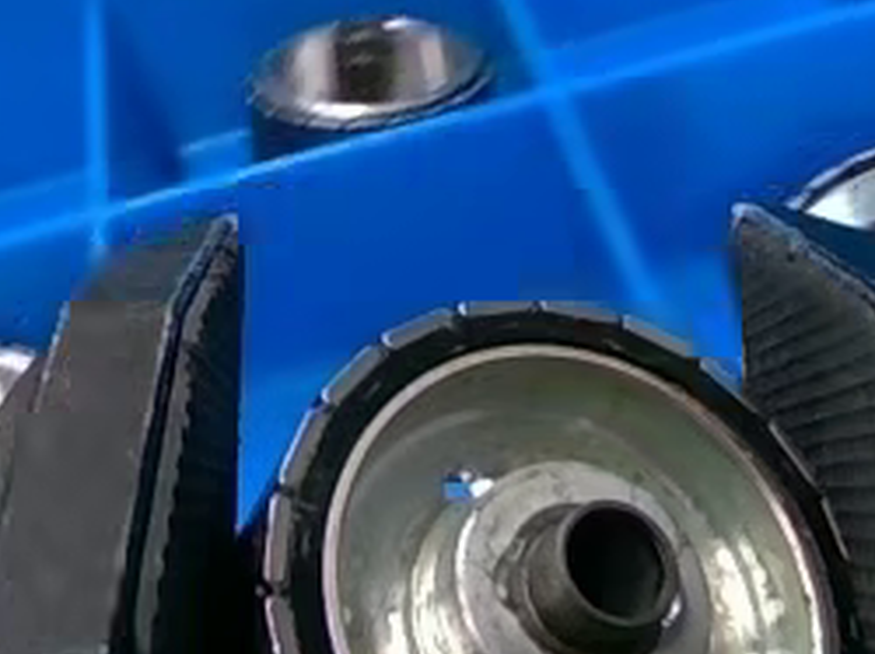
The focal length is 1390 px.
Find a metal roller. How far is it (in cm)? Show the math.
Pixel: (565, 648)
Edges: (267, 636), (855, 636)
Size in the image = 855 − 267 = 588 px
True size ≈ 3.2 cm
Distance from the camera = focal length × true size ÷ size in the image = 1390 × 3.2 ÷ 588 = 7.6 cm
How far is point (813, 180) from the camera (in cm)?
16.9
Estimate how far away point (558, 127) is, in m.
0.158
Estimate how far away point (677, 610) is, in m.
0.074
